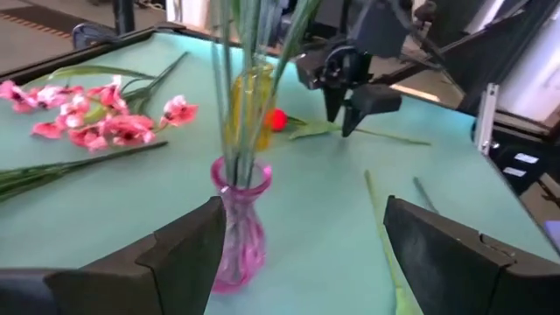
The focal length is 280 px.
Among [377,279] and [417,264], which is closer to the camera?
[417,264]

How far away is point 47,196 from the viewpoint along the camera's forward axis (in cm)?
25.2

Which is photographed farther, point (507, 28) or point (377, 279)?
point (507, 28)

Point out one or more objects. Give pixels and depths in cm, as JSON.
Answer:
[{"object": "red flower", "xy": [276, 118], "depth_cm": 42.4}, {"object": "pink vase", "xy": [236, 228], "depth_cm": 18.0}, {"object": "pink spray", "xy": [87, 118], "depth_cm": 29.0}]

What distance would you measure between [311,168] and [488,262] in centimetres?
31.4

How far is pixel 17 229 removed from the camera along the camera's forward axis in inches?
8.78

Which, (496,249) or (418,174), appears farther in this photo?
(418,174)

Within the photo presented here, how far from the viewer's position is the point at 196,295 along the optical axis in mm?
78

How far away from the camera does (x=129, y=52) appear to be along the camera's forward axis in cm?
52.4

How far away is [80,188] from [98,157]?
4.3cm

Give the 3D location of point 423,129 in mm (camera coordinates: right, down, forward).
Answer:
(281, -62, 561)

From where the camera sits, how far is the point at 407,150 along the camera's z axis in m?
0.479

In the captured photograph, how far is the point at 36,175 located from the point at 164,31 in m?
0.499

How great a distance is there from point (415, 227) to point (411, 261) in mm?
12

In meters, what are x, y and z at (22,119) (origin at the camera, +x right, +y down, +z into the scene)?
(-0.299, -0.047, 0.322)

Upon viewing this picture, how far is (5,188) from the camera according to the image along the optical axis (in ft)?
0.786

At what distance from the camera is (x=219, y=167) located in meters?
0.168

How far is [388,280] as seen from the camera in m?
0.265
